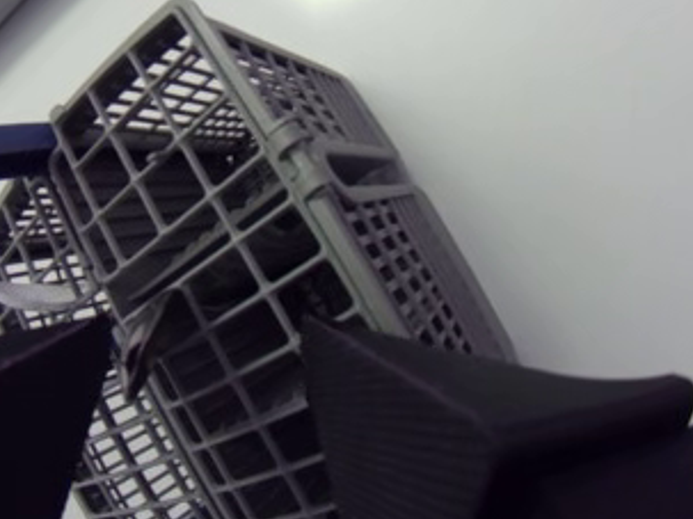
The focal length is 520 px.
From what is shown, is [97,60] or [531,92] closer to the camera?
[531,92]

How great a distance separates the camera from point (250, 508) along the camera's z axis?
135 millimetres

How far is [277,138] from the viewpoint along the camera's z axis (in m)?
0.117

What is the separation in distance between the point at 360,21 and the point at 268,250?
0.477 ft

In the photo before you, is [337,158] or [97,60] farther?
[97,60]

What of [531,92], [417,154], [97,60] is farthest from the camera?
[97,60]

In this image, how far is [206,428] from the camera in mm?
137

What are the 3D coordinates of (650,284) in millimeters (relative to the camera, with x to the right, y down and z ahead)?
(133, 15, 196)

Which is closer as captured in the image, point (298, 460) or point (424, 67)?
point (298, 460)

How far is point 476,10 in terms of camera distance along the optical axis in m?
0.203

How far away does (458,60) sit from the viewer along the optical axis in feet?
0.691

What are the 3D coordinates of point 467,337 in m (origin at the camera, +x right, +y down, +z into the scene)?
(0.041, 0.026, 0.168)

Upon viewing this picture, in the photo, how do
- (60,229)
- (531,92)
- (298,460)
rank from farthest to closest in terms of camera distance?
1. (531,92)
2. (60,229)
3. (298,460)

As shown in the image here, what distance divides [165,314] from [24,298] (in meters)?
0.052

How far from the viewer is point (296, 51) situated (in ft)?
0.774

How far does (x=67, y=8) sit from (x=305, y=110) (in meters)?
0.247

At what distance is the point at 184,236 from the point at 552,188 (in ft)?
0.496

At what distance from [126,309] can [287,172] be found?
66 millimetres

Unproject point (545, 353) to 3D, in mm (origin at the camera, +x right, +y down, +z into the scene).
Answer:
(90, 43, 217)

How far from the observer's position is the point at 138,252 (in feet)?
0.454

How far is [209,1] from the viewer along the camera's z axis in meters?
0.248

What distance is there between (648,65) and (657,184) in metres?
0.048

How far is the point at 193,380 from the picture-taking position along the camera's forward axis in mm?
138
